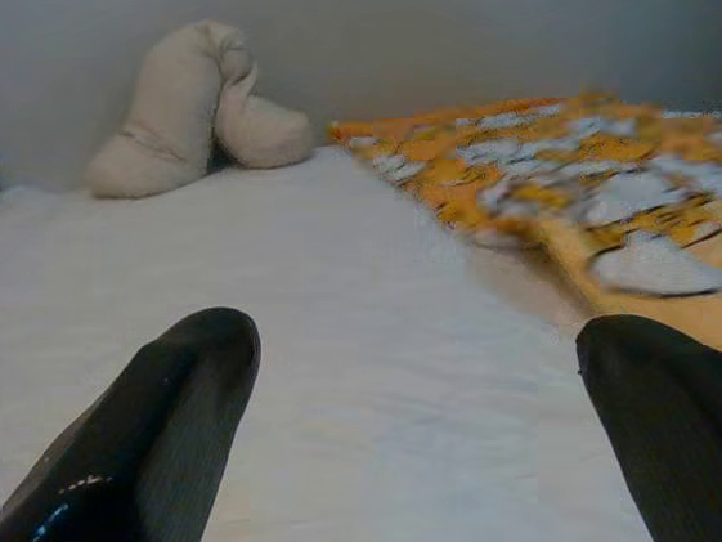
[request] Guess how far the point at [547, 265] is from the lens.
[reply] Approx. 61.2 cm.
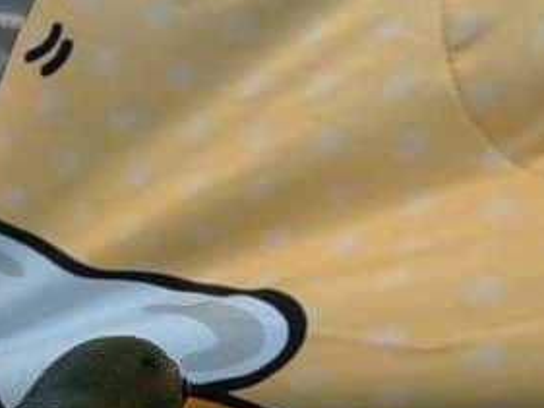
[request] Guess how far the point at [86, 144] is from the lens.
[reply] Approx. 31.2 cm.
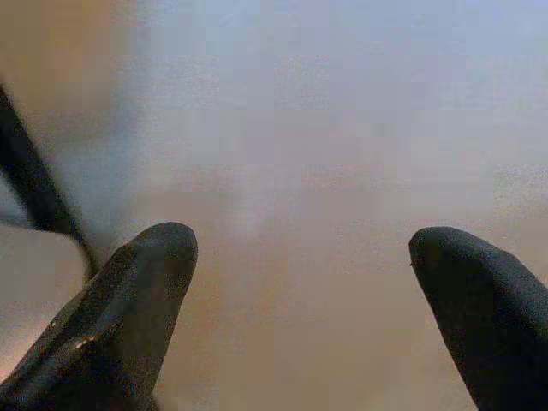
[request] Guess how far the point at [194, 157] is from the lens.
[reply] Approx. 26.7 cm.
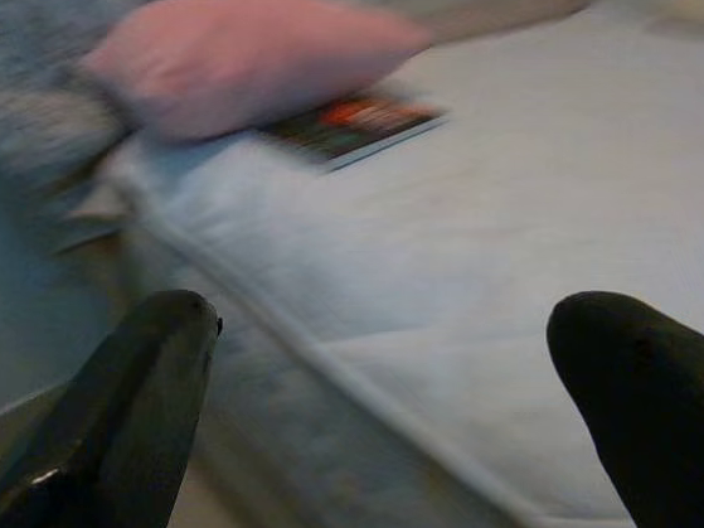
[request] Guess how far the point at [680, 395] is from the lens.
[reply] Approx. 6.8 cm.
